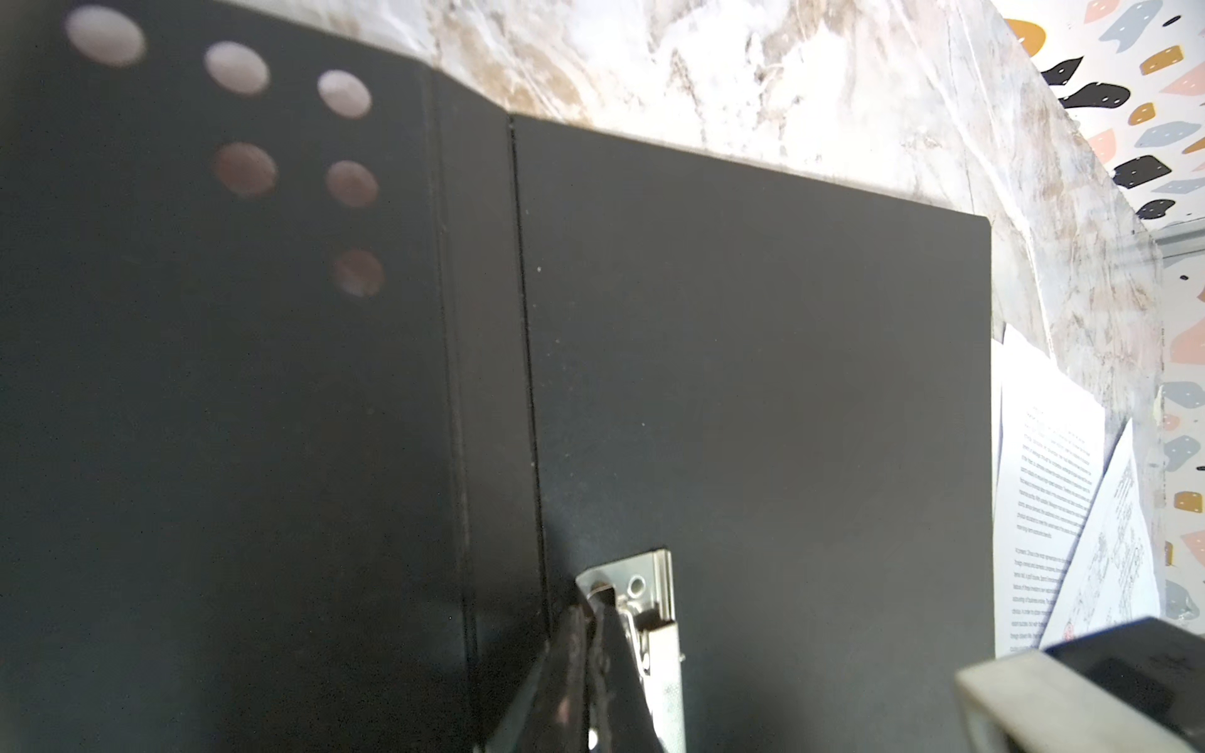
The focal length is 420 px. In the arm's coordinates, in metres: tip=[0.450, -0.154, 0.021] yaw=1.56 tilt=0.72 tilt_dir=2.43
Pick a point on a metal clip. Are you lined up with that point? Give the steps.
Metal clip: pixel (654, 626)
Where the gripper would land, going straight down: (573, 627)
Offset right in the image ≈ 0.022 m
Offset up in the image ≈ -0.003 m
Image right, in the arm's axes = (cos(yaw), sin(yaw)) = (cos(1.56), sin(1.56)) = (0.011, 1.000)
Image up, in the arm's axes = (-sin(yaw), cos(yaw)) = (-1.000, 0.011)
Move = offset right × image right + offset up × image up = 0.022 × (0.011, 1.000) + (-0.003) × (-1.000, 0.011) = (0.003, 0.022) m
Target = tip + move = (0.450, -0.154) + (0.003, 0.022) = (0.453, -0.132) m
Length of the move = √(0.003² + 0.022²) = 0.022 m
Lined up (within 0.02 m)? 0.022 ≥ 0.02, so no
